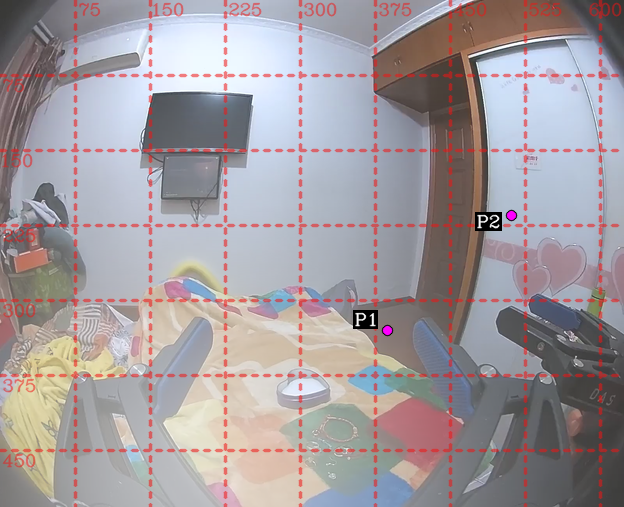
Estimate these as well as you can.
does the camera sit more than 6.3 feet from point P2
No

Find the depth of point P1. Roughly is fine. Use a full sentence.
The estimated depth of point P1 from the camera is 6 feet.

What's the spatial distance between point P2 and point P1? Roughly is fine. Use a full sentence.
The vector from point P2 to point P1 has a length of 4 feet.

